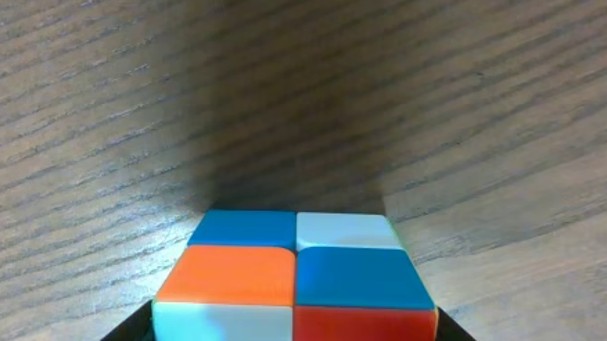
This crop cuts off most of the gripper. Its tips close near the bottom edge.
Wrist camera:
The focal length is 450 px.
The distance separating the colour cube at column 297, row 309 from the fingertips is 0.024m.
